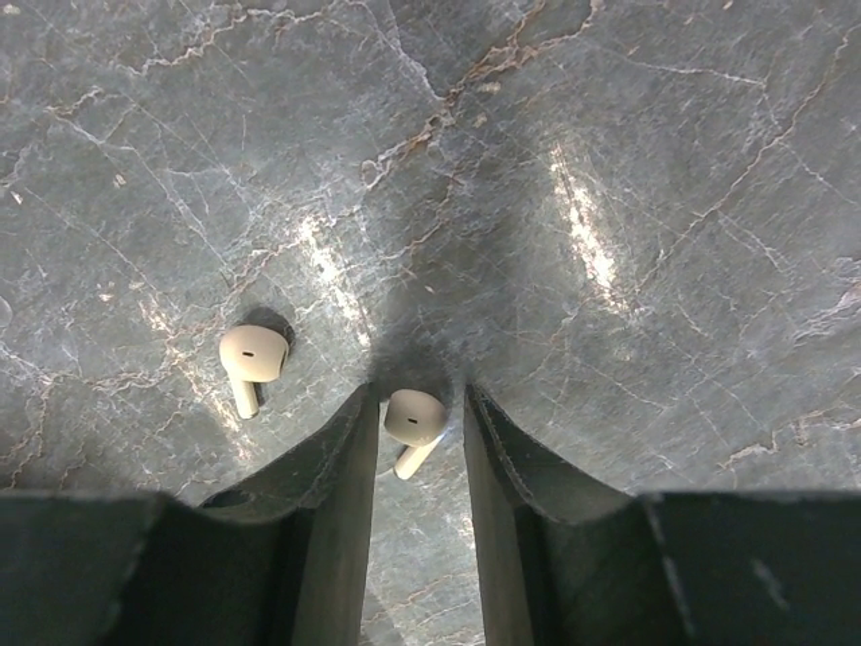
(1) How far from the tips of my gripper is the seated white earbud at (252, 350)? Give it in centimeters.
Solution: 5 cm
